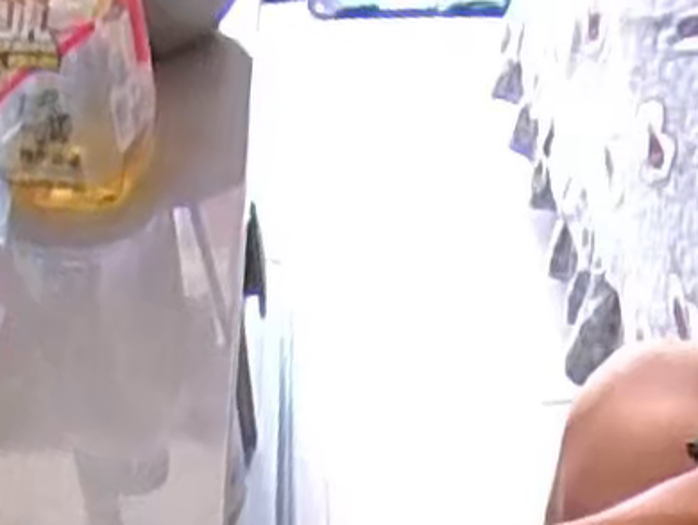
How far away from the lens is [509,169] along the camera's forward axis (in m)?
1.606

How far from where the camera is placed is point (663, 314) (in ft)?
3.095

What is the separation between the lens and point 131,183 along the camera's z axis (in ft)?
2.247

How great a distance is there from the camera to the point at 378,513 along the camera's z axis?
1.849m

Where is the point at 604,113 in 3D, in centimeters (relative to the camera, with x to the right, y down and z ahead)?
(22.5, -13.1, 108.9)

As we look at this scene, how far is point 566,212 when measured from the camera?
51.40 inches

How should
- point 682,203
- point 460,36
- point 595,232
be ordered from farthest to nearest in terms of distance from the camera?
point 460,36 → point 595,232 → point 682,203

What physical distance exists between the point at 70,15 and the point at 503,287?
1101 mm

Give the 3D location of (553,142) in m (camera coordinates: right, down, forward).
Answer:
(0.232, -0.136, 1.405)

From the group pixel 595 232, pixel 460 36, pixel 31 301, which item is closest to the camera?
pixel 31 301

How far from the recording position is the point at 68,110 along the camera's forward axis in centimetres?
65.0

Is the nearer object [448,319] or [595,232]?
[595,232]

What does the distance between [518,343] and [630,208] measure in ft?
2.015

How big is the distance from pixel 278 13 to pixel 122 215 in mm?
1650

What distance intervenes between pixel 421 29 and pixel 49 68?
1.605 metres

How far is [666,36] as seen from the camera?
1026mm

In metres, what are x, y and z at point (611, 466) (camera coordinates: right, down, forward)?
(0.084, 0.065, 0.402)

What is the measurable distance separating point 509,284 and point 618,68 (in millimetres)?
636

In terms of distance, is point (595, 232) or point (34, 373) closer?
point (34, 373)

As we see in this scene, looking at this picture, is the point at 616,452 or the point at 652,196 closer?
the point at 616,452

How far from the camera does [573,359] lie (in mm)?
1201

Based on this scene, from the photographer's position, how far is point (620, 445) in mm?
399

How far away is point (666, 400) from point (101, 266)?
1.254 feet
